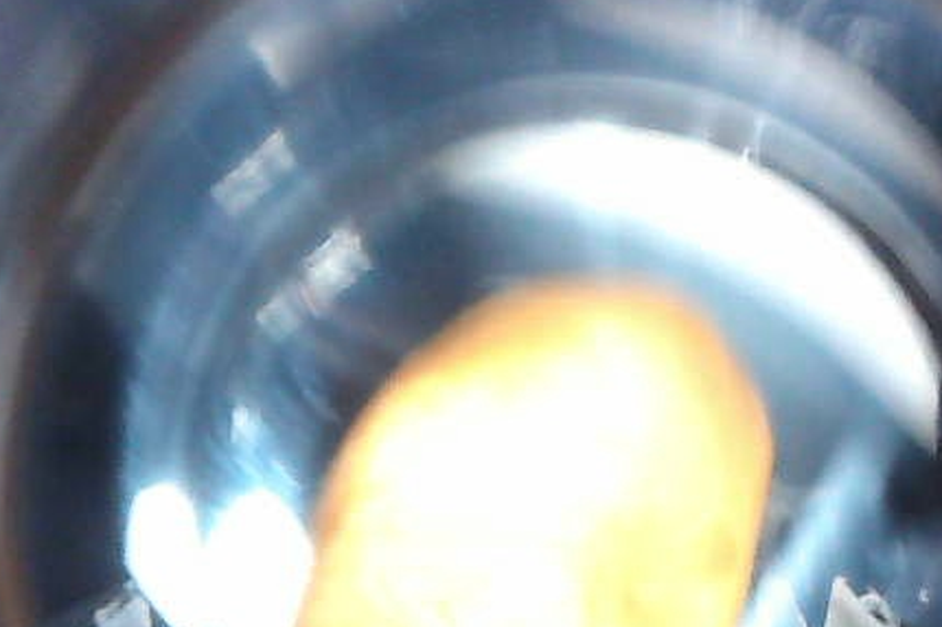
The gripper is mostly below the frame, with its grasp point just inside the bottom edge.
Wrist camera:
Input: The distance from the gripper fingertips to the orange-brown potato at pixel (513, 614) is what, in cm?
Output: 2.8
